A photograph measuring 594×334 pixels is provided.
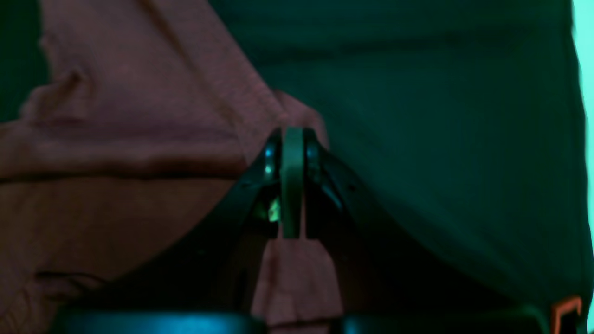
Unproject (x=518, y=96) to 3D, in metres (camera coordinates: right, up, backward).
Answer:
(0.159, 0.051, -0.181)

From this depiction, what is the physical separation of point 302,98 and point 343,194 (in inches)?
4.75

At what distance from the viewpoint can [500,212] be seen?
7.33 inches

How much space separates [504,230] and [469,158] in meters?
0.061

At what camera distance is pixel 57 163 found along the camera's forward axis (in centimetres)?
16.8

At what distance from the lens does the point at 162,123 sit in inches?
6.69

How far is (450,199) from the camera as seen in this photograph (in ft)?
0.607

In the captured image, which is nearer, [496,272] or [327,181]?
[327,181]

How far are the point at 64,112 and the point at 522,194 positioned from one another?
12.89 inches

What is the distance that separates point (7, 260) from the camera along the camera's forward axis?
17.2cm

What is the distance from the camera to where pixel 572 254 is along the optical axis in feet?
0.618

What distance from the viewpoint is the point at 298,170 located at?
8.8cm

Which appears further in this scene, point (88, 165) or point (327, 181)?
point (88, 165)

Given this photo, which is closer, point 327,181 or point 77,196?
point 327,181

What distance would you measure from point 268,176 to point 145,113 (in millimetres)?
132

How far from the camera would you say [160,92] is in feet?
0.557

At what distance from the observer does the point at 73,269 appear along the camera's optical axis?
17.4cm

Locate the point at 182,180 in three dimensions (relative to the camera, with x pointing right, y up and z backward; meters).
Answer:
(-0.078, -0.009, -0.173)

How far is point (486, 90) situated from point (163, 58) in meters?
0.227

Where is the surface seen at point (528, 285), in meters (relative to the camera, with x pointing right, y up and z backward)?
(0.175, -0.090, -0.190)

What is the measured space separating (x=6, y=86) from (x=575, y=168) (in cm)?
42.2
